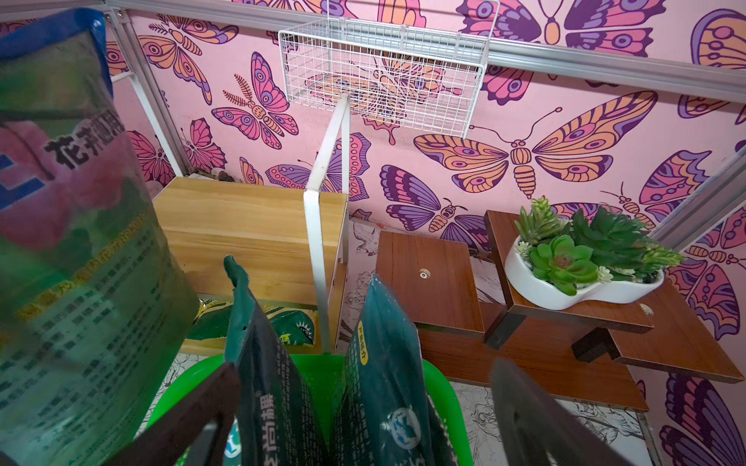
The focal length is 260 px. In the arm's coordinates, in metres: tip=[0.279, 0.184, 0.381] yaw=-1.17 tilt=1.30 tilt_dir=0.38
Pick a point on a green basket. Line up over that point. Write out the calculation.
Green basket: pixel (319, 367)
Going straight down, the gripper lands at: (357, 449)
Error right in the image ≈ -0.051 m
Error up in the image ≈ 0.115 m
Image right, in the arm's axes = (cos(yaw), sin(yaw)) = (cos(-1.17), sin(-1.17)) = (0.390, -0.921)
Image up, in the arm's axes = (-sin(yaw), cos(yaw)) = (0.921, 0.390)
Move = error right · image right + error up · image up = -0.051 · (0.390, -0.921) + 0.115 · (0.921, 0.390) = (0.086, 0.092) m
New position = tip + move = (0.279, 0.184) + (0.086, 0.092) = (0.365, 0.276) m
Length of the move = √(0.086² + 0.092²) = 0.126 m
Lined up before the move (within 0.02 m)? 0.126 ≥ 0.02, so no
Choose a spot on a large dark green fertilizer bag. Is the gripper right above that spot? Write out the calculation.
Large dark green fertilizer bag: pixel (99, 301)
Going straight down, the gripper lands at: (357, 449)
Error right in the image ≈ -0.163 m
Error up in the image ≈ 0.053 m
Image right, in the arm's axes = (cos(yaw), sin(yaw)) = (cos(-1.17), sin(-1.17)) = (0.390, -0.921)
Image up, in the arm's axes = (-sin(yaw), cos(yaw)) = (0.921, 0.390)
Move = error right · image right + error up · image up = -0.163 · (0.390, -0.921) + 0.053 · (0.921, 0.390) = (-0.015, 0.171) m
New position = tip + move = (0.279, 0.184) + (-0.015, 0.171) = (0.264, 0.355) m
Length of the move = √((-0.015)² + 0.171²) = 0.172 m
Lined up (within 0.02 m)? 0.172 ≥ 0.02, so no
